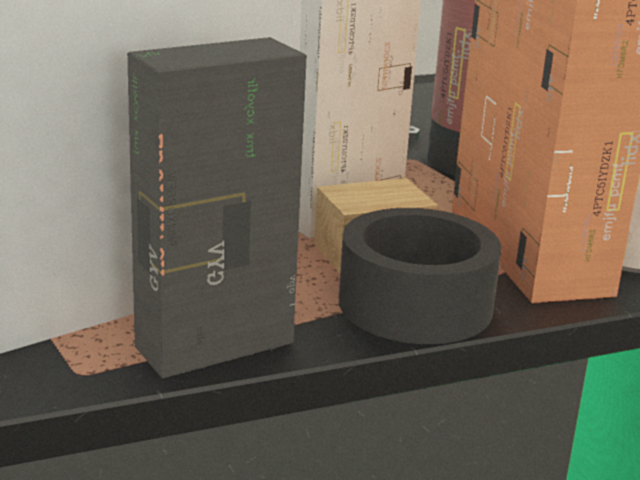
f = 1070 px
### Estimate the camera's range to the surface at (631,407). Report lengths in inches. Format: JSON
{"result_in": 54.8}

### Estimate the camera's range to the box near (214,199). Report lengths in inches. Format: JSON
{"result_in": 22.9}

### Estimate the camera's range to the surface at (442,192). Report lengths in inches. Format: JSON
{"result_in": 34.9}

